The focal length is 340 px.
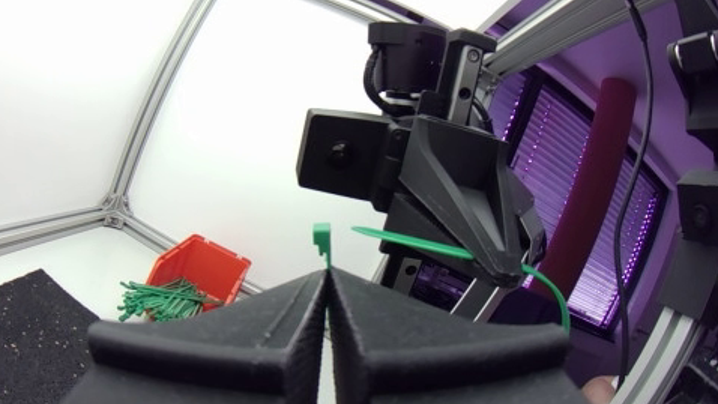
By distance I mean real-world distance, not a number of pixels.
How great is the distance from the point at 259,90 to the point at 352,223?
387mm

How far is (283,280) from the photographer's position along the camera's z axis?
810 mm

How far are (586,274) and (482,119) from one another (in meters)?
3.308

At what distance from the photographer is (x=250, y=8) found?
727 millimetres

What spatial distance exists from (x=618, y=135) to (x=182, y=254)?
2570 mm

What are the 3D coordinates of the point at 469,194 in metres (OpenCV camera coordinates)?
(0.050, -0.003, 0.148)

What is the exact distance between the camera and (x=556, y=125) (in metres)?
2.531

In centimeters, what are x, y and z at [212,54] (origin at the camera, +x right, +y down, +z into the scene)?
(-35.8, -36.5, 73.3)

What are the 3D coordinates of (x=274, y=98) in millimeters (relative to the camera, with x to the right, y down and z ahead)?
(-198, -245, 761)

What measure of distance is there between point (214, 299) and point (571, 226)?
2.222m

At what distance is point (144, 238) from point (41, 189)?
31.4 cm

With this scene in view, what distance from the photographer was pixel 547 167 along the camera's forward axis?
2.568 m

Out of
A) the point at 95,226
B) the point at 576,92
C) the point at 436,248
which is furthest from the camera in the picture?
the point at 576,92

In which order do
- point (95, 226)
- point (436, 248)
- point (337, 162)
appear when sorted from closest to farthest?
point (436, 248) → point (337, 162) → point (95, 226)

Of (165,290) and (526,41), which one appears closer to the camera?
(165,290)

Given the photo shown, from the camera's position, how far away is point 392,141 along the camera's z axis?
17.5cm

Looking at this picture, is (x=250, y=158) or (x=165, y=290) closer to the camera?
(x=165, y=290)

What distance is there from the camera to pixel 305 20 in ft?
2.445

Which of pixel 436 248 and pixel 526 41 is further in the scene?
pixel 526 41

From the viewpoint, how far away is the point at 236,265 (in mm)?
671

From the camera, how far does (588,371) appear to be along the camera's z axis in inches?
95.71

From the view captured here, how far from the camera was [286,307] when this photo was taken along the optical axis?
0.066 meters

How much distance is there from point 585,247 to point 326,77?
209.4 cm
